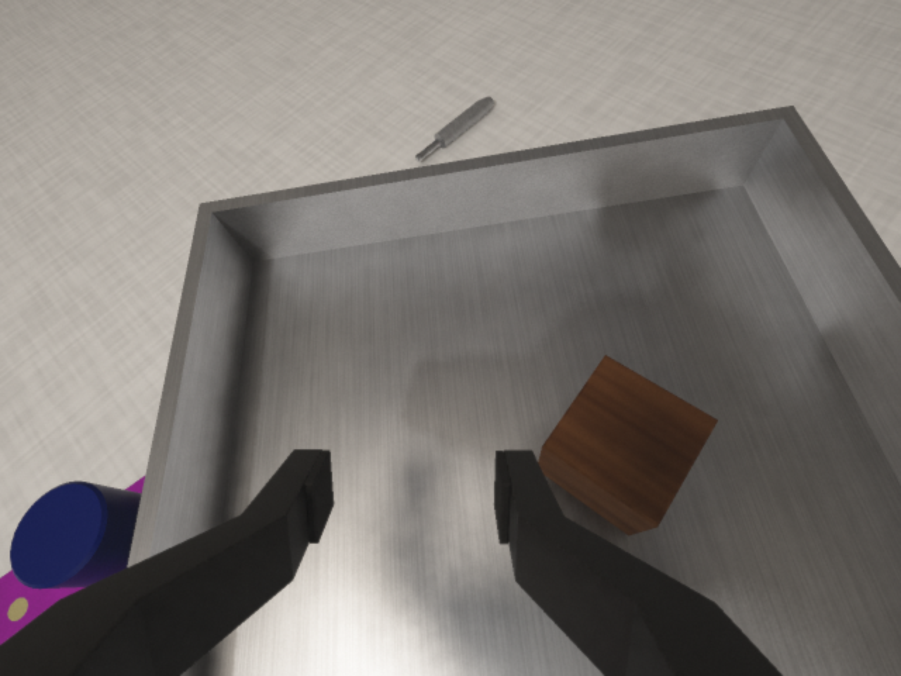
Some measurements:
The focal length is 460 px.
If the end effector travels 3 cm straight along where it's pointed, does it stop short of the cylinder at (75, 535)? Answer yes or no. No.
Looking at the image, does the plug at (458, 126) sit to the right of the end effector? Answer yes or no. Yes.
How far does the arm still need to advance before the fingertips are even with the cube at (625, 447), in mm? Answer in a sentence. The fingertips would draw even with the cube at (625, 447) after a forward move of 20 mm.
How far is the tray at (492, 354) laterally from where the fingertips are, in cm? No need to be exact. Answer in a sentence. The lateral shift required before the jaws line up with the tray at (492, 354) is 3 cm to the right.
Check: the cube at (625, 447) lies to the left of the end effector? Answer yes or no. No.
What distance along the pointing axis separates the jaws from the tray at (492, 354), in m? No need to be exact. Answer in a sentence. Only counting the approach direction, the tray at (492, 354) is forward of the fingertip plane by 0.08 m.
